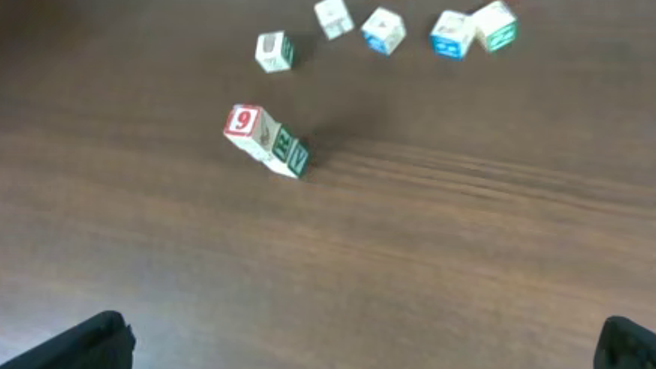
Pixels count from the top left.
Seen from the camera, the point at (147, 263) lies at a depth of 20.2 inches.
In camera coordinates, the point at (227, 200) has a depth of 20.0 inches.
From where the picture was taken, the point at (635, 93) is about 15.7 inches away.
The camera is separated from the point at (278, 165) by 18.5 inches.
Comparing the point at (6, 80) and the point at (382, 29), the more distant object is the point at (6, 80).
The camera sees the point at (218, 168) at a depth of 20.7 inches.
